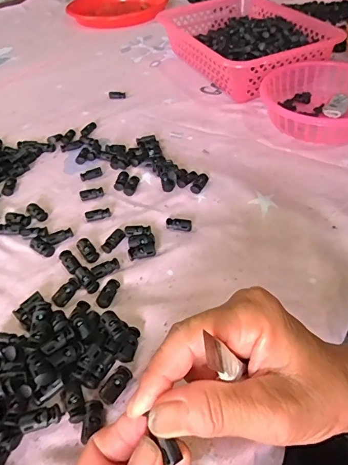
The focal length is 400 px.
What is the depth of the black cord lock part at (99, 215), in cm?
44.9
